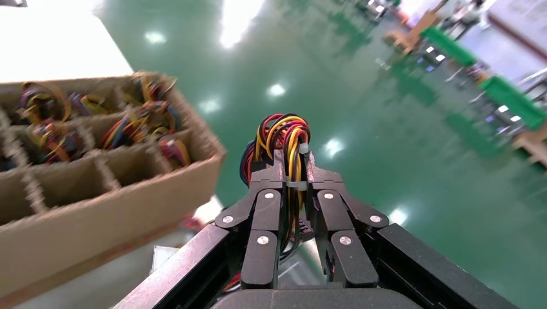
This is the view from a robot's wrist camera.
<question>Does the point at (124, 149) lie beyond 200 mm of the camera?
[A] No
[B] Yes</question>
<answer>[B]</answer>
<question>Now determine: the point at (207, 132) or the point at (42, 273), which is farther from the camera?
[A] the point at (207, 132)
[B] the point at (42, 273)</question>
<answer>[A]</answer>
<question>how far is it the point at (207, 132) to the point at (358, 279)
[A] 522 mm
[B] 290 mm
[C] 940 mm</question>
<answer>[A]</answer>
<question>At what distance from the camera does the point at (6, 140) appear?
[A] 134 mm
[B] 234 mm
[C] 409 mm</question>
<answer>[C]</answer>
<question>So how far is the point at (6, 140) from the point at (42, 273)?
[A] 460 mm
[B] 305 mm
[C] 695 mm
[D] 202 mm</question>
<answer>[D]</answer>
